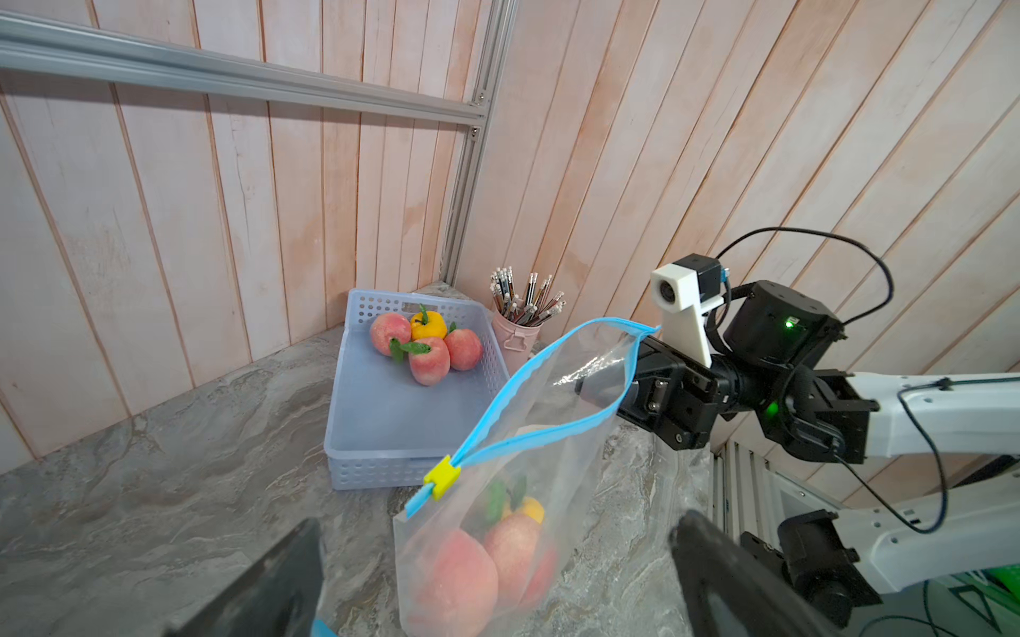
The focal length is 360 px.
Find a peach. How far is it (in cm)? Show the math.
Pixel: (391, 326)
Opposite edges: (373, 344), (406, 319)
Size in pixels = sqrt((406 - 373)**2 + (344 - 319)**2) = 41 px
Actual size ~ 6.6 cm
Distance from the camera = focal length * actual size / size in pixels = 360 * 6.6 / 41 = 58.0 cm
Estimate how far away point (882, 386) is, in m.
0.328
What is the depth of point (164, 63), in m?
0.317
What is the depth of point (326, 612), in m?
0.346
